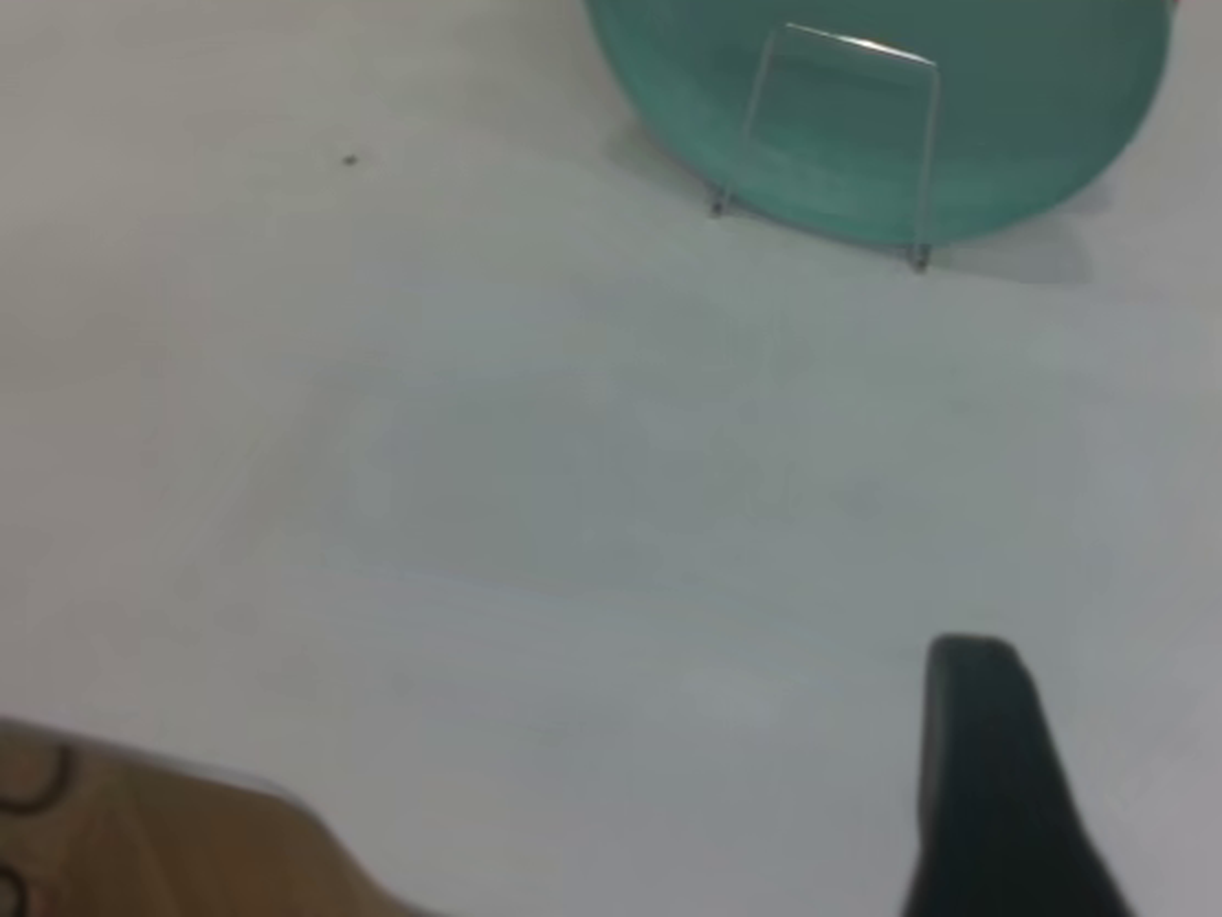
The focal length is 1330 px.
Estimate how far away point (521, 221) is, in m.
0.536
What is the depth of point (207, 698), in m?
0.435
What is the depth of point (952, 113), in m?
0.506
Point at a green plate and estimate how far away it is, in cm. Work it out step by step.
Location: (880, 38)
Edge pixels: (609, 62), (1165, 62)
Size in pixels = 1165 - 609 = 556 px
Real size: about 20.5 cm
Depth = focal length * real size / size in pixels = 1330 * 20.5 / 556 = 49.0 cm
